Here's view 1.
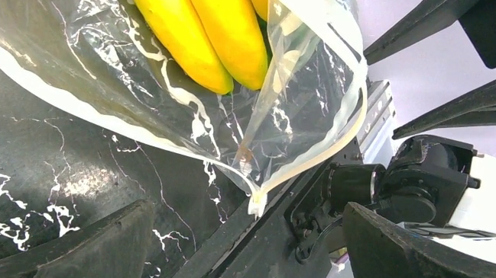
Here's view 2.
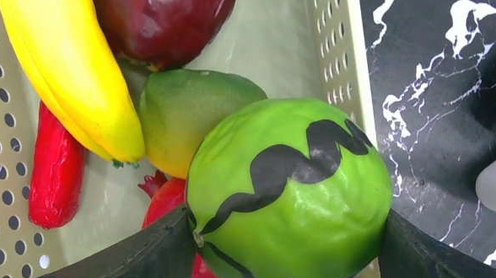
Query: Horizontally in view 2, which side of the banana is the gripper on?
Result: right
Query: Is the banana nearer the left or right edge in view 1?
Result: left
